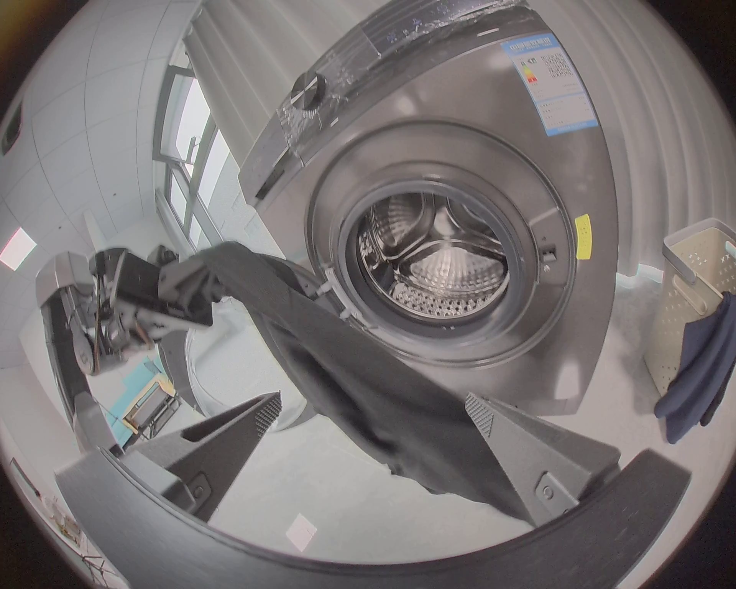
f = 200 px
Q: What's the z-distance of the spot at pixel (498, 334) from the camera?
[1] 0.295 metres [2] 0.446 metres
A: 1
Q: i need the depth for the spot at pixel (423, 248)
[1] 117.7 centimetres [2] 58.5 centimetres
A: 2
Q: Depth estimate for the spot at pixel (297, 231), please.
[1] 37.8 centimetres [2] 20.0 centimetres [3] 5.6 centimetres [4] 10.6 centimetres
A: 1
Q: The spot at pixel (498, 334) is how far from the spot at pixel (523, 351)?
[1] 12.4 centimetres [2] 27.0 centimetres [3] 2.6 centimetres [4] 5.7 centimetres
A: 4
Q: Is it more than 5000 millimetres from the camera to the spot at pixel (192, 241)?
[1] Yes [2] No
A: 2
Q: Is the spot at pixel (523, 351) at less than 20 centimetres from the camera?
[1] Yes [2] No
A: 2
